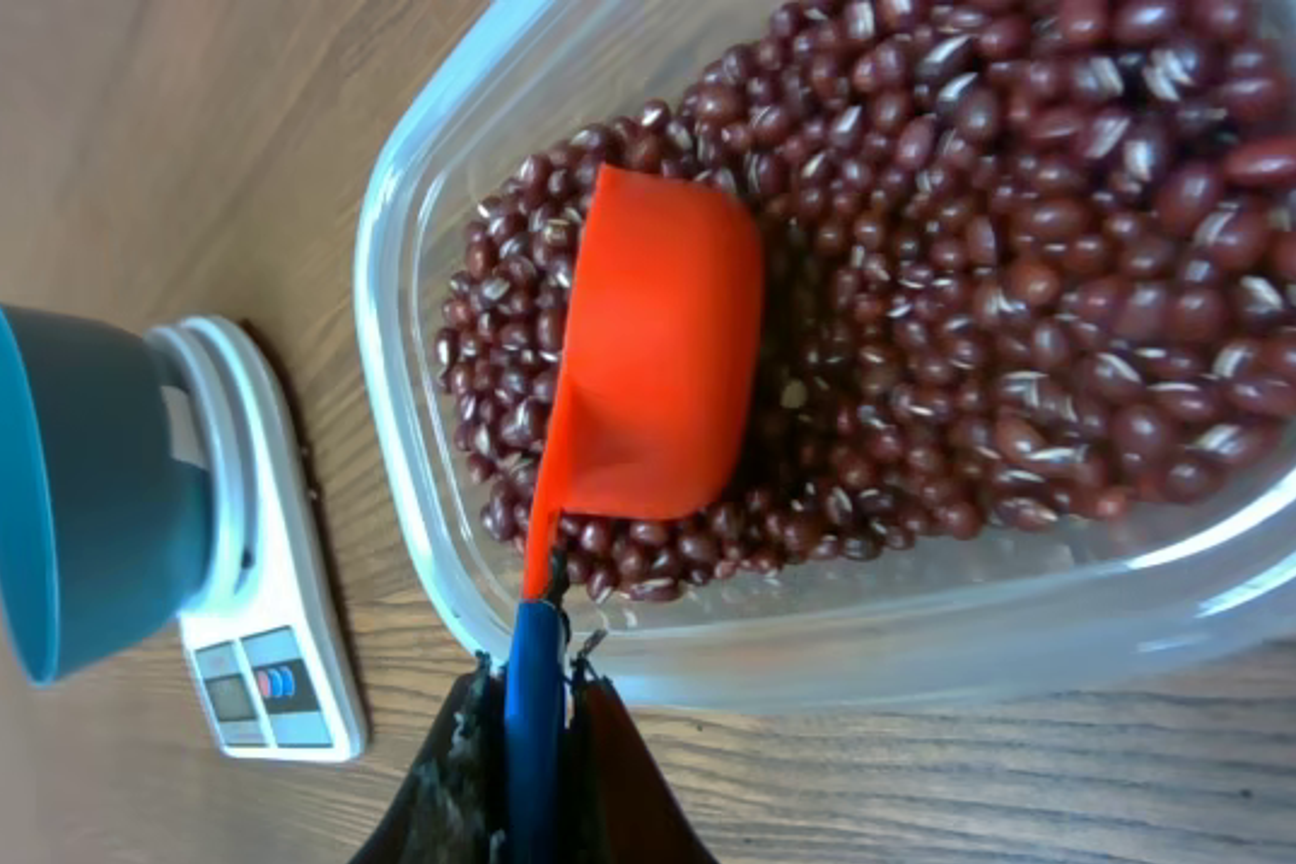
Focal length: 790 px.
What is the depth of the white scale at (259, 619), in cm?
37.1
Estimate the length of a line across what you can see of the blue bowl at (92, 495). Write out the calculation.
Actual span ≈ 14.1 cm
Edges: (62, 314), (123, 648)
Span in the image = √((123 − 62)² + (648 − 314)²) = 340 px
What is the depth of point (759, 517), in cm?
14.2
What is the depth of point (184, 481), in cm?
32.2
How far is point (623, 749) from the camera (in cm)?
7.3
